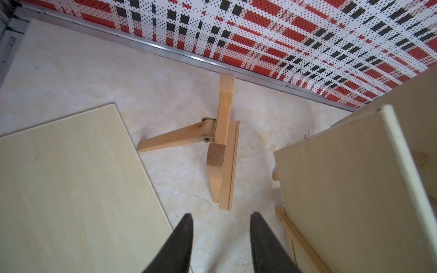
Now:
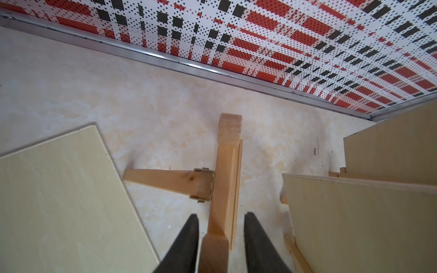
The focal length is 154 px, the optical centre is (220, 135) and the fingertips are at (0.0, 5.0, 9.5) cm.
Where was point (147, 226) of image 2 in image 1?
[158, 190]
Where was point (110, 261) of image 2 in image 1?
[127, 215]
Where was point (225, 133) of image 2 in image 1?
[223, 83]
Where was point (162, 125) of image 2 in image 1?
[170, 108]
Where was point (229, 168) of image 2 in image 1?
[227, 117]
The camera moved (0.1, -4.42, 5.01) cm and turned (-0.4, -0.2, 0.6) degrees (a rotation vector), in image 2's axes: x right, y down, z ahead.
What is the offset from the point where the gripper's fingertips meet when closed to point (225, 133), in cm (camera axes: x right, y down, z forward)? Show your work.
In image 1: (223, 83)
Lens distortion: small, but non-square pixels can throw off triangulation
Estimated depth ≈ 9.5 cm
Right of the camera = (x − centre x) × depth ÷ focal length = (225 − 220) × 9.5 ÷ 154 = 0.3 cm
Down from the camera = (y − centre y) × depth ÷ focal length = (133 − 135) × 9.5 ÷ 154 = -0.1 cm
Offset = (right, down, depth) − fingertips = (0.3, -0.1, 9.5) − (0.0, 5.0, 9.5) = (0.3, -5.1, 0.0) cm
If I closed now, would that point be between the fingertips? no
